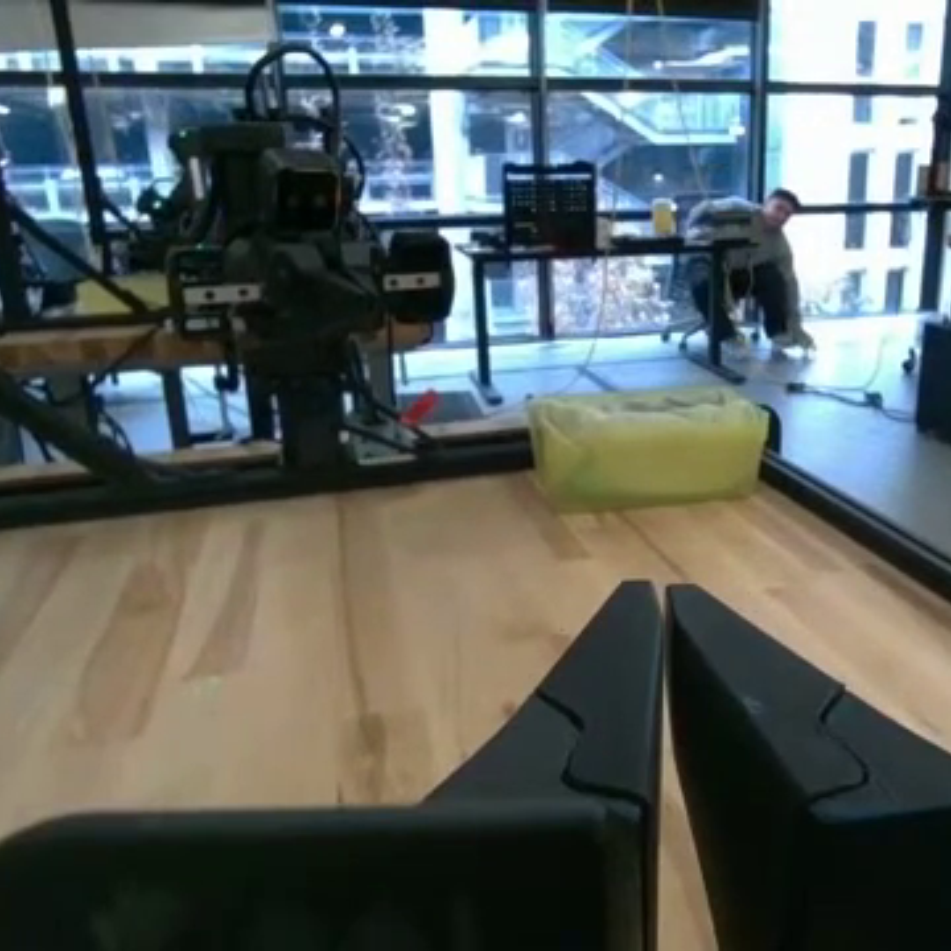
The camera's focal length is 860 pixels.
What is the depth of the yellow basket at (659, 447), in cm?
68.6
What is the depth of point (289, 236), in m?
0.552
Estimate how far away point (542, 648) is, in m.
0.478
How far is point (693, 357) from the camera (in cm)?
476.0
